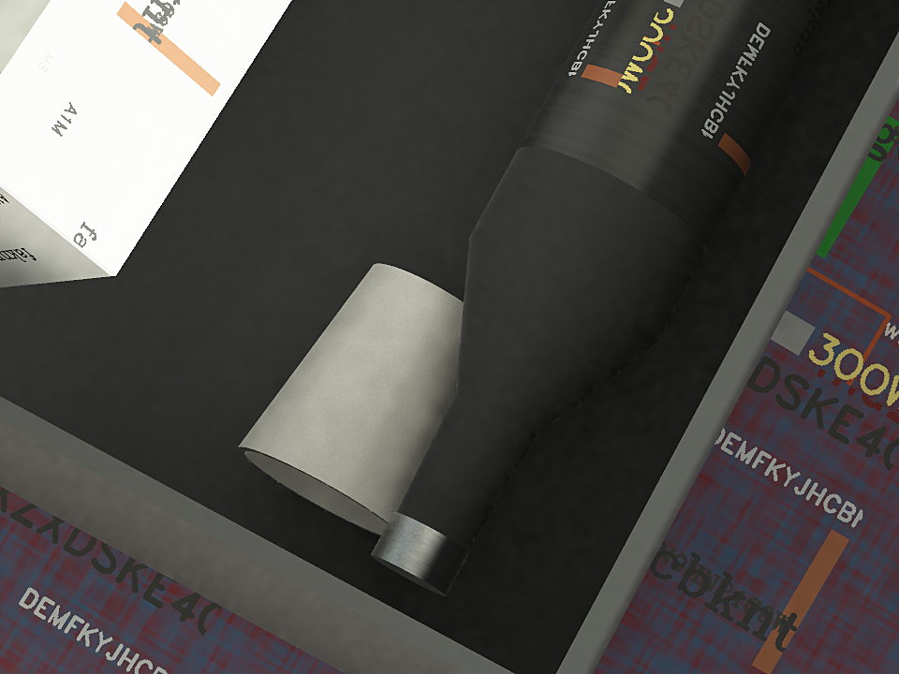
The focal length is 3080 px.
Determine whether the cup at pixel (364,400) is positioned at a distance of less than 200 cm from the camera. Yes
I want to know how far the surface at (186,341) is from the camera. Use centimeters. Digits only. 115.1
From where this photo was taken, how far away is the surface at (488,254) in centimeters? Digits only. 106.6
